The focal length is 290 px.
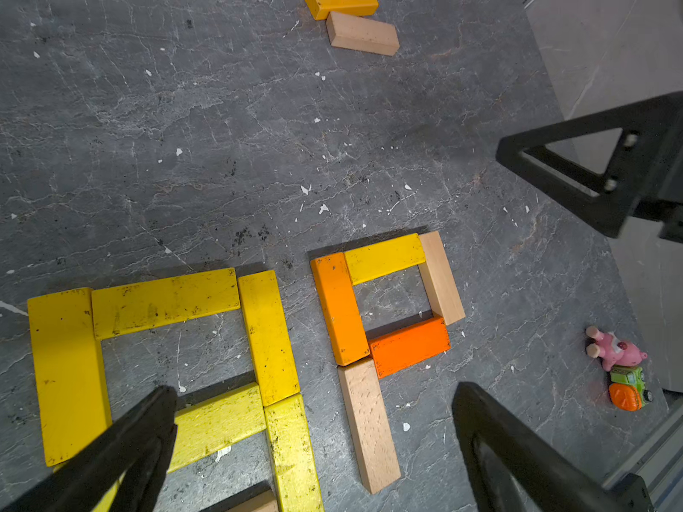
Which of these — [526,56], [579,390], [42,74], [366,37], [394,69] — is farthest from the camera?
[526,56]

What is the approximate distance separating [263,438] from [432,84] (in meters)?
0.423

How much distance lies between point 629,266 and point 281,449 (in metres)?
0.641

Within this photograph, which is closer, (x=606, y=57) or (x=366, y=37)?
(x=366, y=37)

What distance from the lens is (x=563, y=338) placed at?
0.402 m

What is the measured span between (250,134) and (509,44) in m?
0.499

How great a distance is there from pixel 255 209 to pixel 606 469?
19.88 inches

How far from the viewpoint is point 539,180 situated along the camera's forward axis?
18.5cm

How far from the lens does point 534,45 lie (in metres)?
0.540

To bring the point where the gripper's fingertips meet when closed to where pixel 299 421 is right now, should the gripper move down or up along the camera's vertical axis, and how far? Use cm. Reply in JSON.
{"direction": "down", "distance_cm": 6.8}

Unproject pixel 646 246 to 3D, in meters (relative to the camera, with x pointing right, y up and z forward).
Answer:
(0.500, 0.016, 0.522)

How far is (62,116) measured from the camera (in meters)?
0.188

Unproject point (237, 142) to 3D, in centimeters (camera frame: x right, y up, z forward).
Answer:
(-9.4, 9.6, 24.7)

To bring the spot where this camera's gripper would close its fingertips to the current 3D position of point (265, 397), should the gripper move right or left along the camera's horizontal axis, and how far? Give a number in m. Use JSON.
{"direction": "left", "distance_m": 0.047}

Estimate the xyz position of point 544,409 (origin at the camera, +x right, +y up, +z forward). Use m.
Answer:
(0.230, -0.165, 0.359)

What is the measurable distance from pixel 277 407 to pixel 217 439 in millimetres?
43

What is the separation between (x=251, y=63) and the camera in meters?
0.268

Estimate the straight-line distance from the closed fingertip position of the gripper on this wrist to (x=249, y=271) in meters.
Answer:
0.155

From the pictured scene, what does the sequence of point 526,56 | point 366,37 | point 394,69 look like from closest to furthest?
point 366,37
point 394,69
point 526,56

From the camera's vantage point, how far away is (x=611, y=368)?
42.2 cm

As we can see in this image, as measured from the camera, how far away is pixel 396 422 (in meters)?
0.271

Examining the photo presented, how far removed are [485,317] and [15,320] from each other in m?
0.410

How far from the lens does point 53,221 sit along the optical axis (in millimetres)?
176

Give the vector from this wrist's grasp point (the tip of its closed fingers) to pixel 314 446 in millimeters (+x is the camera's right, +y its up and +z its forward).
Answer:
(-14, -95, 135)

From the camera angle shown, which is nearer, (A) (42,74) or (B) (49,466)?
(B) (49,466)

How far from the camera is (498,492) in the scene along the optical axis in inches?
3.35

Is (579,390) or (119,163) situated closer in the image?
(119,163)
